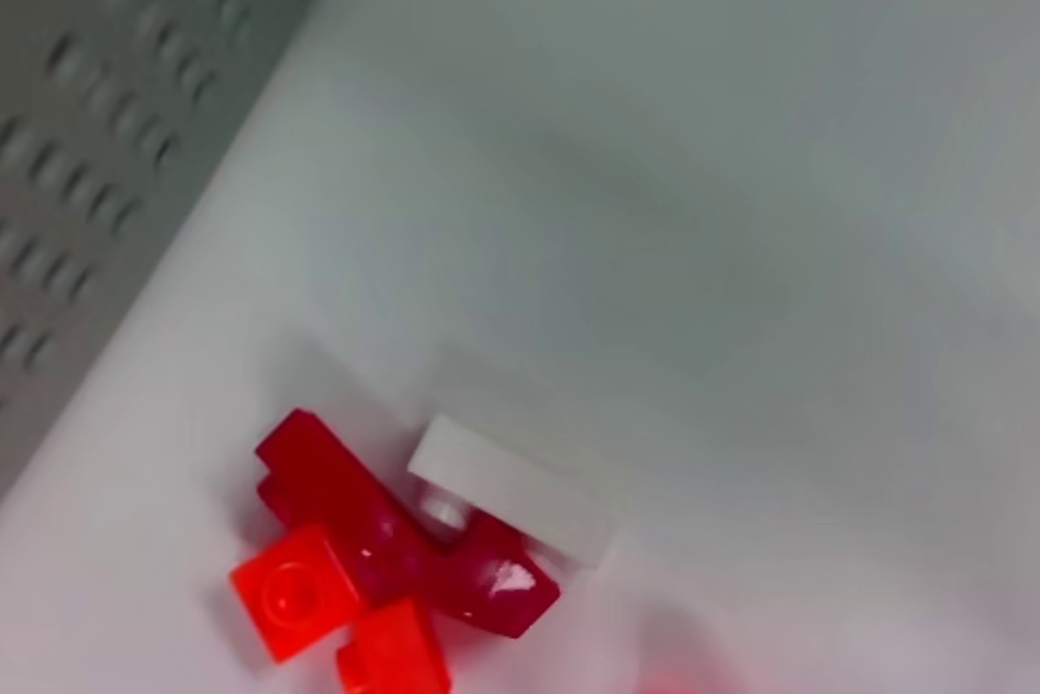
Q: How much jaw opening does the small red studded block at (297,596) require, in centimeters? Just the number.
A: 1.5
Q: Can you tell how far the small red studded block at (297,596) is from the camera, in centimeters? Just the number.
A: 19.1
